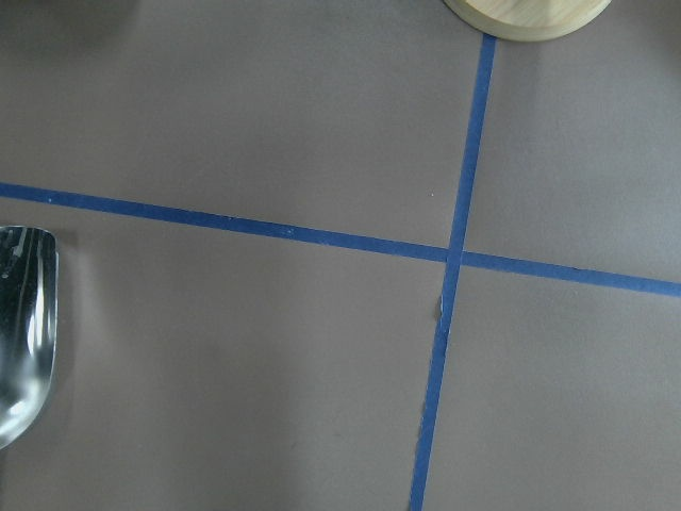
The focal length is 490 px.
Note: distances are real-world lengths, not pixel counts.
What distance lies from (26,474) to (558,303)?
401 millimetres

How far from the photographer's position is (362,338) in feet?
1.15

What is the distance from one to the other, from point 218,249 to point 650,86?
12.95 inches

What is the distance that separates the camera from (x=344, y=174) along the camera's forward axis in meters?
0.35

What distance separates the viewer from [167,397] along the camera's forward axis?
1.152 feet

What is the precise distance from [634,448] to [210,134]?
1.246 feet

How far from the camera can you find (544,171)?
13.79 inches

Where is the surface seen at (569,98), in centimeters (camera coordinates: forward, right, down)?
(34.9, 16.2, -11.0)

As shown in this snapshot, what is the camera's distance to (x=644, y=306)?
35.4 centimetres

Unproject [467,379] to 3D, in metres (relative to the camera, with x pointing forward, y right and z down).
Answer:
(0.353, 0.090, 0.090)

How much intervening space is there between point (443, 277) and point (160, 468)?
0.803 feet

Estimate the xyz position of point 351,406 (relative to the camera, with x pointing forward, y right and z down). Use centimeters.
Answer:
(35.3, 0.7, 10.9)

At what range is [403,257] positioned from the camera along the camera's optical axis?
351 mm

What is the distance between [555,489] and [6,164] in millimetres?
456

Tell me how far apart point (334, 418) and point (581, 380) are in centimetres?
18.0

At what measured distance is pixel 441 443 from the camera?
354 millimetres

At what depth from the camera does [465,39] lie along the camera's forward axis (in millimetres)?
347

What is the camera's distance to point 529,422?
354 millimetres
